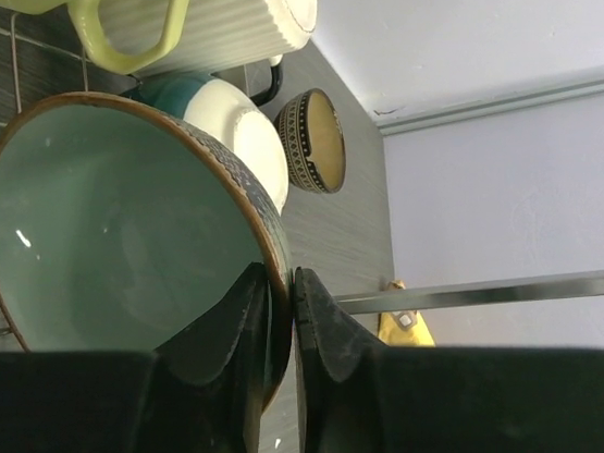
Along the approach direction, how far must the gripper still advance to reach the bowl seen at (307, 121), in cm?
about 26.7 centimeters
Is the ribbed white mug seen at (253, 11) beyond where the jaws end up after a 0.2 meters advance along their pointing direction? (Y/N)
N
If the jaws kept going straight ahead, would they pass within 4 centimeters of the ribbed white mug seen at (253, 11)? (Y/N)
Y
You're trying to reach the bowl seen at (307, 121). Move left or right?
right
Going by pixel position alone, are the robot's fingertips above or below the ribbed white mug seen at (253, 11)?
below
